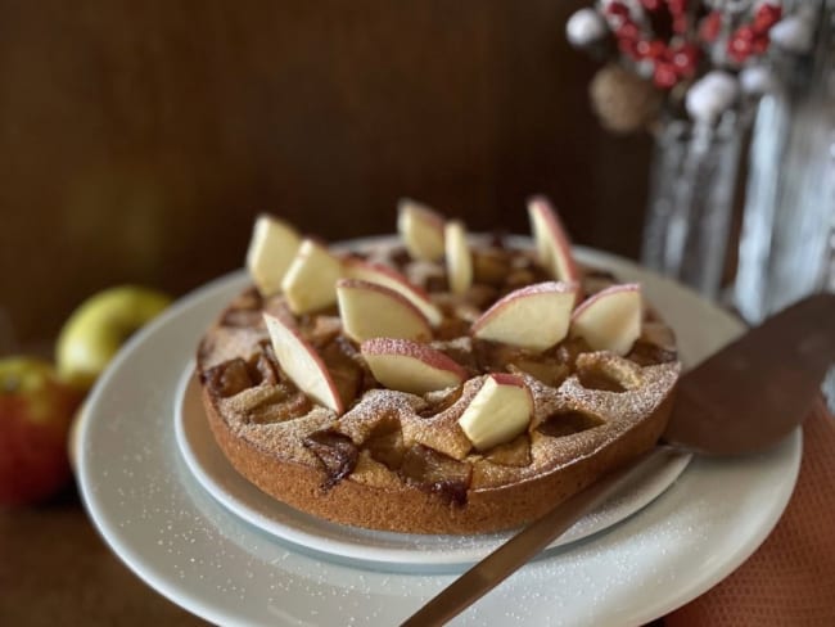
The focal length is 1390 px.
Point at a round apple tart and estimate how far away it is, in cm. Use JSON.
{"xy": [432, 375], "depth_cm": 68.1}
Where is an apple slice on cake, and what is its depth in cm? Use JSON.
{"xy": [411, 365], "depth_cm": 67.7}
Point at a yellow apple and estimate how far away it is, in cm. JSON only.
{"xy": [103, 330], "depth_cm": 90.3}
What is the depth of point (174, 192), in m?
0.939
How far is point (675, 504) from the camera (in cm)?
66.6
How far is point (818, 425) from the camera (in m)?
0.724
